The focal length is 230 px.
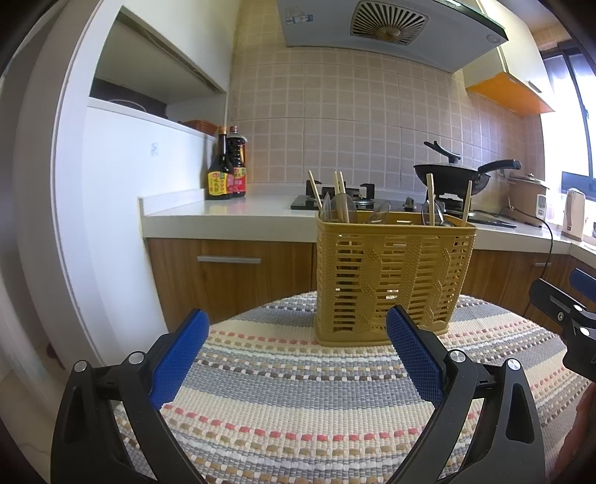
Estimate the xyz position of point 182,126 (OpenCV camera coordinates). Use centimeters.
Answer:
(-35.4, -36.7, 56.7)

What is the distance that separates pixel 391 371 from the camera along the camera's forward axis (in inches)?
7.86

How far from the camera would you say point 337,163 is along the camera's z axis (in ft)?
3.105

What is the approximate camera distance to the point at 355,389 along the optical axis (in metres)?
0.184

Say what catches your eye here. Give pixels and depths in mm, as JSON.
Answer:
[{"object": "striped woven mat", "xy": [298, 390], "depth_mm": 186}, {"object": "tan slotted utensil basket", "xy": [391, 279], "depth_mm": 216}, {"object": "white kitchen counter", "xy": [223, 215], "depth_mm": 431}]

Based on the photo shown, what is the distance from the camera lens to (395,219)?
0.267 m

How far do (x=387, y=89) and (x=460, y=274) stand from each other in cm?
100.2

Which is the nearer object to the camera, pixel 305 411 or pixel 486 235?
pixel 305 411

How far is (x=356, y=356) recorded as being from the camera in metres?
0.227

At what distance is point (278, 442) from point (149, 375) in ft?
0.455

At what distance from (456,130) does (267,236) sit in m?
1.112

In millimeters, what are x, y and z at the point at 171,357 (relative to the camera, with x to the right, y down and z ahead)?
(-48, 42, 70)

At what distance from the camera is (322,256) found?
0.714 ft

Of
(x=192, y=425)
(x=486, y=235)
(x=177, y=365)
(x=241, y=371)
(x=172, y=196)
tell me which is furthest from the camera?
(x=172, y=196)

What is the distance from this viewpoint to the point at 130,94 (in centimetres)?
58.1

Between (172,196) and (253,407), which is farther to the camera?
(172,196)

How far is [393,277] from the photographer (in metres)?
0.215

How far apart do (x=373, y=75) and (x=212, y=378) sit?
3.935 ft
